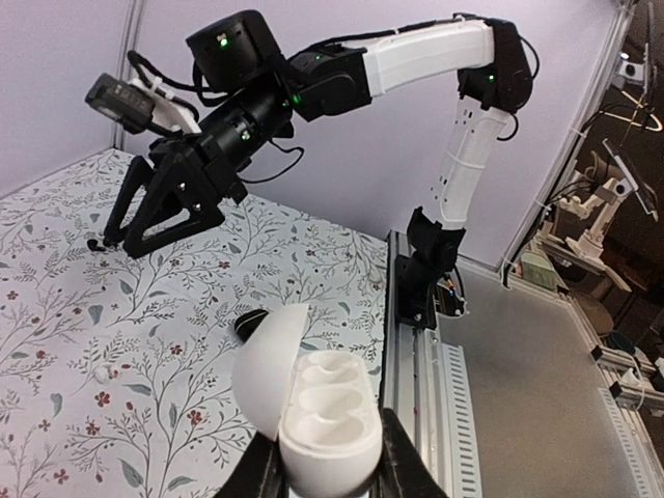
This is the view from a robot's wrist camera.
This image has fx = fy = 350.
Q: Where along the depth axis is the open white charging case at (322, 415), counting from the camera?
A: Approximately 7.1 centimeters
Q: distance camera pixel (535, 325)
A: Approximately 64.1 centimeters
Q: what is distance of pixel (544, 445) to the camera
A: Approximately 37.3 centimeters
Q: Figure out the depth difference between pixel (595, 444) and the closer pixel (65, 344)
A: Approximately 8.1 centimeters
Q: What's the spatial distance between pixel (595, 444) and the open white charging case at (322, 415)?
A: Approximately 59.3 centimeters
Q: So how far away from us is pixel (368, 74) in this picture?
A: Approximately 31.1 centimeters
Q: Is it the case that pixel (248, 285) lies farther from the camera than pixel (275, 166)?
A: No
